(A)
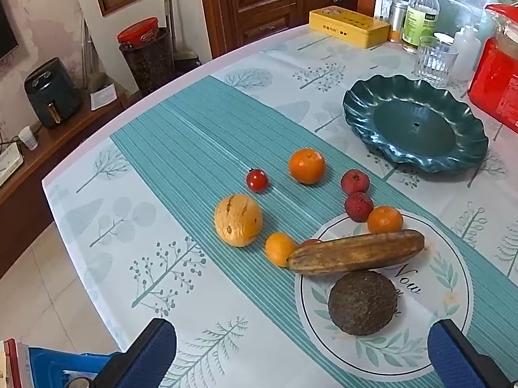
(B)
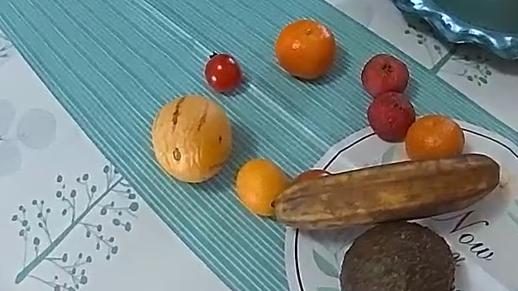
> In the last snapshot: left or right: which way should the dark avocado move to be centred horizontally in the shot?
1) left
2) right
1
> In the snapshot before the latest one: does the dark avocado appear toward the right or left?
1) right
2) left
1
